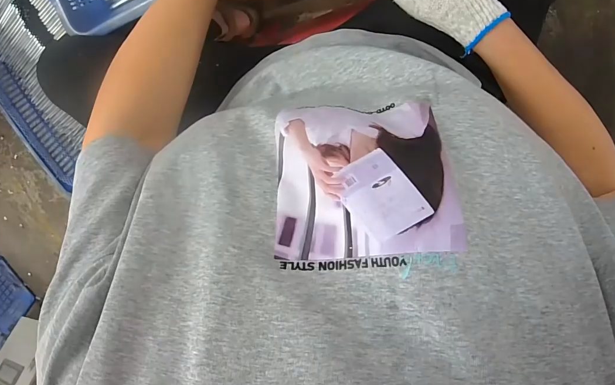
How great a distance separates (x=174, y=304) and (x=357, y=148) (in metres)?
0.120

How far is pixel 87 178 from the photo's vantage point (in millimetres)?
223

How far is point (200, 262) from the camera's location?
0.562 feet

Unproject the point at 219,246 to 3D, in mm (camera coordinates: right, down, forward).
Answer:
(-42, 27, 171)

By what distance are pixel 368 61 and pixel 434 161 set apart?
4.68 inches

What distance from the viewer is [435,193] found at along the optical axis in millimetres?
161

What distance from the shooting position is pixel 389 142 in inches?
7.09

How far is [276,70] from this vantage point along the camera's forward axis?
0.297 metres

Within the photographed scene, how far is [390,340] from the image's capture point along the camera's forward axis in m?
0.147

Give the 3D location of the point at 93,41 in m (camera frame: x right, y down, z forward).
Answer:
(-0.295, -0.204, 0.404)

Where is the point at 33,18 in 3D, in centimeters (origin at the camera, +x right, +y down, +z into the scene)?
(-62.9, -38.9, 58.0)

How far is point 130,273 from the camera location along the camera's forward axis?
0.525 ft

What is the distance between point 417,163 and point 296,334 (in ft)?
0.316

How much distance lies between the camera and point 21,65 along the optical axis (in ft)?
2.181

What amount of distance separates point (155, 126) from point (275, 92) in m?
0.107

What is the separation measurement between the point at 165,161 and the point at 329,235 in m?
0.104

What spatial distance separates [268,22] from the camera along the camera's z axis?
691mm
